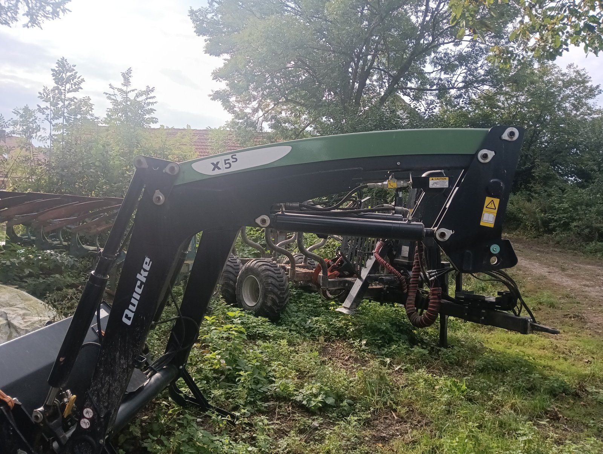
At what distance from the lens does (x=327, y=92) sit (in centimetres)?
1489

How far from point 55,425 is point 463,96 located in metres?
15.9

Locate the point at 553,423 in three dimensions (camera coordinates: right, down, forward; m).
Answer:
(2.00, 1.55, 3.56)

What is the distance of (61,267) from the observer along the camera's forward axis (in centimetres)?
588

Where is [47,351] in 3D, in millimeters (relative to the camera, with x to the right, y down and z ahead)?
(-1366, 672, 2422)

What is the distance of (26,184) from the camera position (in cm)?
847

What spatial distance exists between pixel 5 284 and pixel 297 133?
1173cm

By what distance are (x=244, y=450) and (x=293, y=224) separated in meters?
1.54

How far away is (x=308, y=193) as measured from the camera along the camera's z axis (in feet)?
6.98

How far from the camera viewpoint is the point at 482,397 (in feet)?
12.7

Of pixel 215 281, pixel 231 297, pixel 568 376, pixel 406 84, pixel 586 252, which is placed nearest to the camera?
pixel 215 281

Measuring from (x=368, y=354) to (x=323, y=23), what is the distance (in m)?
11.8

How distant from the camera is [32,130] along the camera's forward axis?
878 centimetres

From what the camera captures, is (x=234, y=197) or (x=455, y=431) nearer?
(x=234, y=197)

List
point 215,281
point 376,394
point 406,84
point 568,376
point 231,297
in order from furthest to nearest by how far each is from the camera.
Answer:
1. point 406,84
2. point 231,297
3. point 568,376
4. point 376,394
5. point 215,281

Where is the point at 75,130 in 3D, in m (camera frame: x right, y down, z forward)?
(-4.42, -1.88, 8.78)

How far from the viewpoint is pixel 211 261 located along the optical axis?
2.74 m

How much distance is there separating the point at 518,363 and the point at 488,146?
3.49 meters

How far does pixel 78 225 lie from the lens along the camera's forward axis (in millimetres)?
6574

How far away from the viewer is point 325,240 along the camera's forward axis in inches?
251

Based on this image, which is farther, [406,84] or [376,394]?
[406,84]

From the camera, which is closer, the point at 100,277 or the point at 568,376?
the point at 100,277

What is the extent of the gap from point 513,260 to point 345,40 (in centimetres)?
1305
